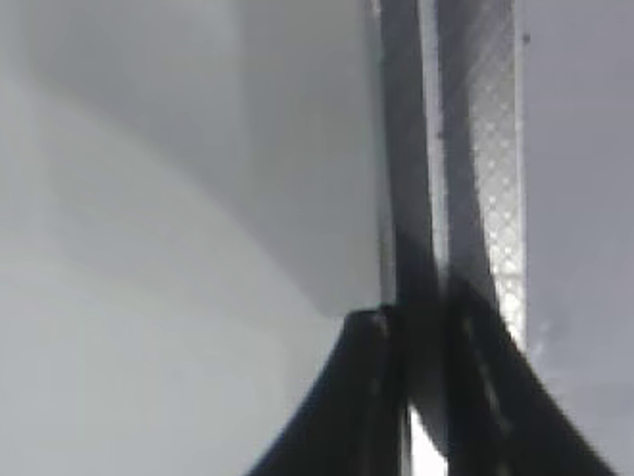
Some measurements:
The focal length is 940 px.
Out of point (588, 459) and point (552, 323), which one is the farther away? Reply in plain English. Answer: Between point (552, 323) and point (588, 459), the one that lies farther from the camera is point (552, 323).
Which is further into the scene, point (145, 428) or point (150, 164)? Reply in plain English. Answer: Between point (145, 428) and point (150, 164), the greater distance from the camera belongs to point (145, 428).
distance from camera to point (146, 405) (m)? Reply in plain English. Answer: From where the picture was taken, point (146, 405) is about 0.157m away.
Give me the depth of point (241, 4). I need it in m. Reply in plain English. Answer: The z-distance from the camera to point (241, 4) is 0.125m.
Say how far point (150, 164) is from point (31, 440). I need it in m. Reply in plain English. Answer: The segment joining point (150, 164) and point (31, 440) has a length of 0.052m.
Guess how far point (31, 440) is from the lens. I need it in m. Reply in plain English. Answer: Point (31, 440) sits 0.159m from the camera.
